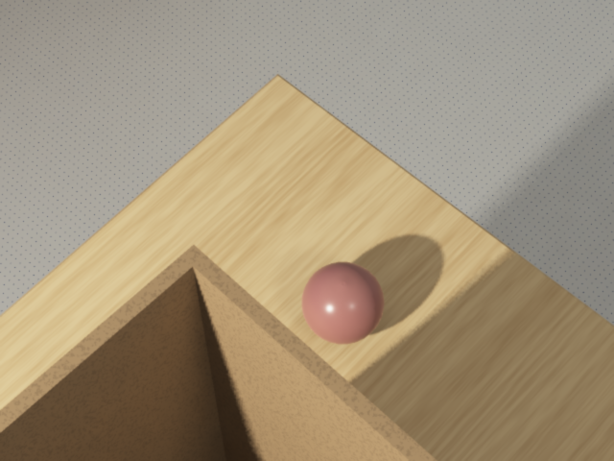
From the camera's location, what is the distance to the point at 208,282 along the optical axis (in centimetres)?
42.5

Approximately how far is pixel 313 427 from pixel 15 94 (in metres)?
1.370

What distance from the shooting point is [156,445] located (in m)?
0.503

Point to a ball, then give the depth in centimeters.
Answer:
[342,303], 62.3 centimeters

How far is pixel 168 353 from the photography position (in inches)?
17.96

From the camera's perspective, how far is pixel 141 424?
47.9 centimetres

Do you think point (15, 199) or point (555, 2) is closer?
point (15, 199)

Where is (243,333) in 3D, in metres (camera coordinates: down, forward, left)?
(0.034, 0.434, 0.021)

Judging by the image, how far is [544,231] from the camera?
1629 millimetres

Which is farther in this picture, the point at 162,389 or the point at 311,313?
the point at 311,313

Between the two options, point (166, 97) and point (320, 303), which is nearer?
point (320, 303)

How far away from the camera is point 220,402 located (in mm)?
518

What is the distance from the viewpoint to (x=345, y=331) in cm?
62.8

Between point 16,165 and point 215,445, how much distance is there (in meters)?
1.187

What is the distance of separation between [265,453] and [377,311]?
13.3 cm

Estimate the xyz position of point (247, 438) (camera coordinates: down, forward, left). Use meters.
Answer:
(0.082, 0.524, 0.024)

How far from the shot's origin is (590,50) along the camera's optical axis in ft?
5.797

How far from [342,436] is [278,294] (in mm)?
245
